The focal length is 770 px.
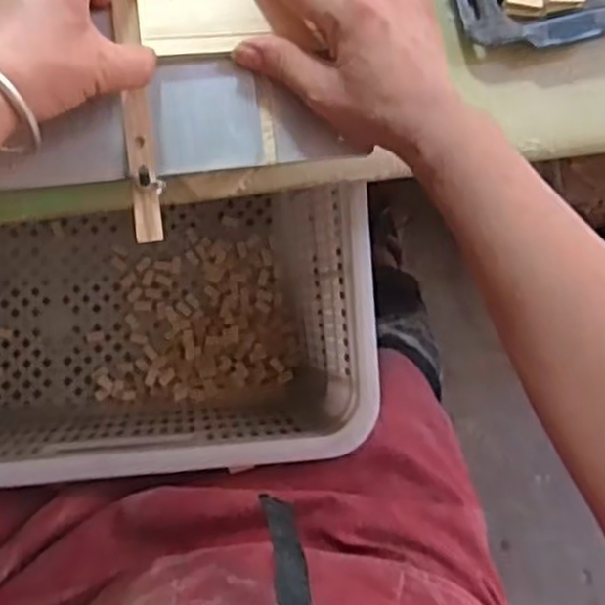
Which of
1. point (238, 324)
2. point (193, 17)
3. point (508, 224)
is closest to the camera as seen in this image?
point (508, 224)

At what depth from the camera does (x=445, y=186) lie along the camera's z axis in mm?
402

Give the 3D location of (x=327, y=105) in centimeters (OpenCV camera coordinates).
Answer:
(1.4, -11.2, 42.1)

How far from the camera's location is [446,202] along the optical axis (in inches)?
16.00

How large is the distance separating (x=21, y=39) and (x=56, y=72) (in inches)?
0.86

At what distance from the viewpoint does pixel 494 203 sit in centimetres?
38.7

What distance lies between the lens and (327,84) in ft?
1.38

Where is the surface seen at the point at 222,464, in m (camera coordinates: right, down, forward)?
(-0.066, 0.125, 0.640)

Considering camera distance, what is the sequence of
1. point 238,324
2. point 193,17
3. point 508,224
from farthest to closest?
point 238,324 → point 193,17 → point 508,224

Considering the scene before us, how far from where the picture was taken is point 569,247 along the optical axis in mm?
375

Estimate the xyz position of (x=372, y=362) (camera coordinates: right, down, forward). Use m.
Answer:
(0.055, 0.044, 0.644)

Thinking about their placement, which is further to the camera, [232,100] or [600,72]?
[600,72]

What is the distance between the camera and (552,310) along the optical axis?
0.38 meters

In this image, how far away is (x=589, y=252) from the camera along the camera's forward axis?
1.229 feet

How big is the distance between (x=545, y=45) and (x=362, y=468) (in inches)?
14.15

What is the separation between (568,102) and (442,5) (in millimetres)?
124

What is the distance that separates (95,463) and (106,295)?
1.047ft

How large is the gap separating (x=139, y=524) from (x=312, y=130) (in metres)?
0.32

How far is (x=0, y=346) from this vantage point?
2.910 feet

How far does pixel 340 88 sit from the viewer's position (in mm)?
416

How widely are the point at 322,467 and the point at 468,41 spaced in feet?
1.16

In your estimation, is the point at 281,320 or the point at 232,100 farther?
the point at 281,320

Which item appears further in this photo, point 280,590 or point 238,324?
point 238,324
